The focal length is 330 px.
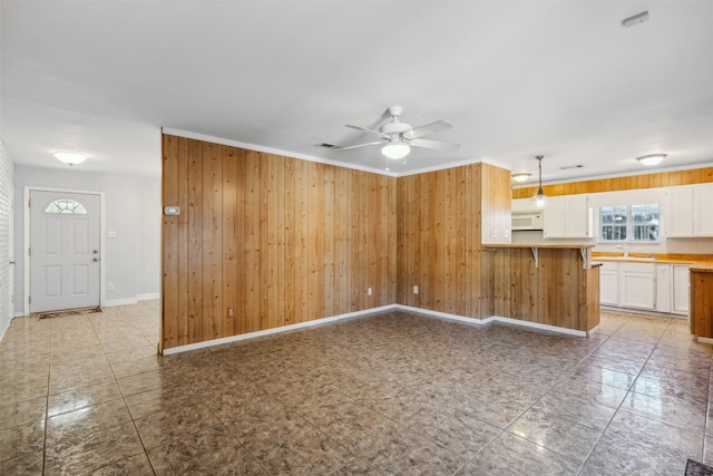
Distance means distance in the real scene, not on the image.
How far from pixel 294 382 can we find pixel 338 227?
2.94 m

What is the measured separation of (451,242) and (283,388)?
12.1ft

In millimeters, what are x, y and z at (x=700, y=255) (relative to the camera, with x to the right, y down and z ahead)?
(5779, 300, 5613)

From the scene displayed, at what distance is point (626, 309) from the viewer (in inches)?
236

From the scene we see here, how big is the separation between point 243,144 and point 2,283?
3.88 m

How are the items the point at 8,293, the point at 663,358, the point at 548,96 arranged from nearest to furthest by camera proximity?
the point at 548,96 → the point at 663,358 → the point at 8,293

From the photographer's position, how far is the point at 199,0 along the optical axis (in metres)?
1.82

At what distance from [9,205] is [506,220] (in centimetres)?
798

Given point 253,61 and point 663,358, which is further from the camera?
point 663,358

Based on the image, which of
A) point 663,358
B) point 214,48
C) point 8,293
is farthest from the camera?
point 8,293

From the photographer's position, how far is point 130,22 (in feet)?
6.59

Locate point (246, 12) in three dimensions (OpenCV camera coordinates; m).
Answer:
(-0.63, -1.30, 1.92)

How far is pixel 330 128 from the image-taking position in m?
3.89

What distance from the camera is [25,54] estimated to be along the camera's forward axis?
233 centimetres

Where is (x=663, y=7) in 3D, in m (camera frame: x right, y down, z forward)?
(1.72, -1.30, 1.88)

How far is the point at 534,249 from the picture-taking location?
5.03m

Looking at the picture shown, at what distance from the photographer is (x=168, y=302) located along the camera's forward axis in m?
3.92

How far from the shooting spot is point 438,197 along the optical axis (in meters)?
5.81

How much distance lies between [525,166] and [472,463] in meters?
5.18

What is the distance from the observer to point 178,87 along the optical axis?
288cm

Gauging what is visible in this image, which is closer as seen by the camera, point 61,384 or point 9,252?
point 61,384

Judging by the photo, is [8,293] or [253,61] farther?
[8,293]

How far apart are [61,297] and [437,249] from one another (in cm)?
683
